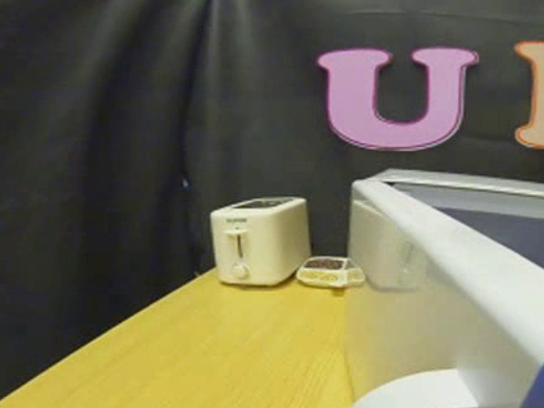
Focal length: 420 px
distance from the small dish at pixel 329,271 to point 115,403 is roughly 0.423 m
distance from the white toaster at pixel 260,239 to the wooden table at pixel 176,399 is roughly 0.351 m
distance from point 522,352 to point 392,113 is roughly 0.743 m
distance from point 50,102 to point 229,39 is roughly 0.404 m
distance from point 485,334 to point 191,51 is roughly 0.925 m
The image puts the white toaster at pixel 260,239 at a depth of 0.666 m.
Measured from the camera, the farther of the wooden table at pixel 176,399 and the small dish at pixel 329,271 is the small dish.
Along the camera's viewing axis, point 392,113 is 0.756 m out.
